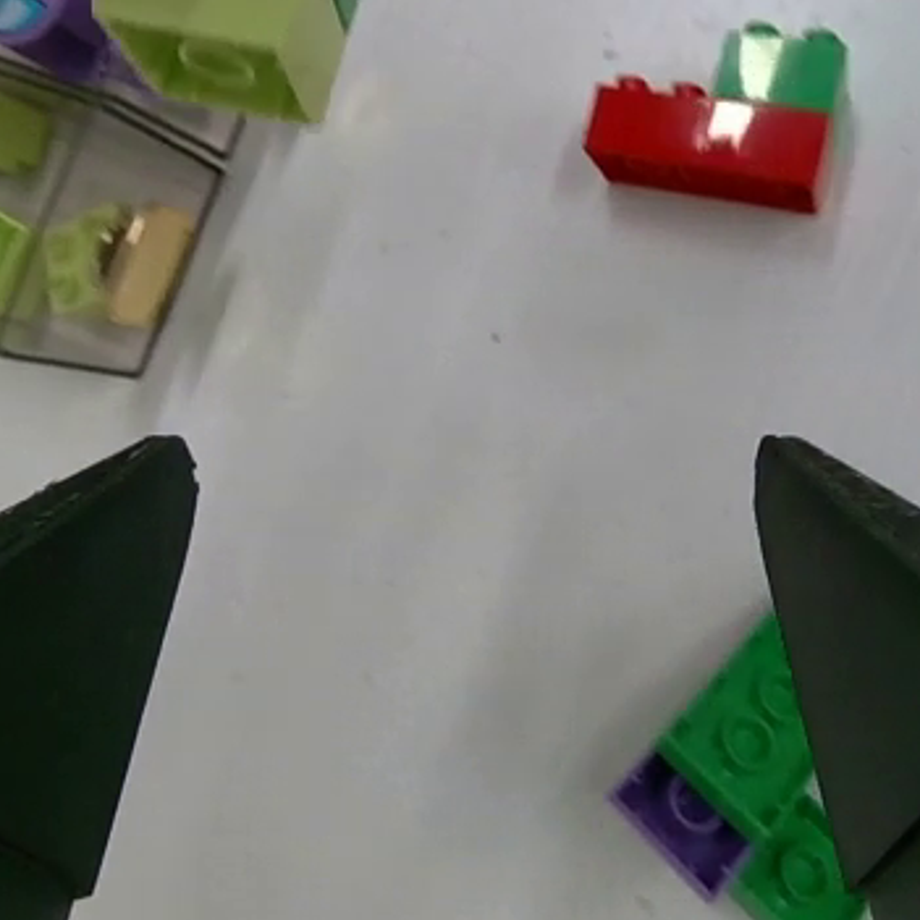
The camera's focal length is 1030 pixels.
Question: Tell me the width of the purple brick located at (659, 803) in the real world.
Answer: Maybe 1.6 cm.

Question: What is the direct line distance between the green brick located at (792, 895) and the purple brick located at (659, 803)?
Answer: 4.3 cm

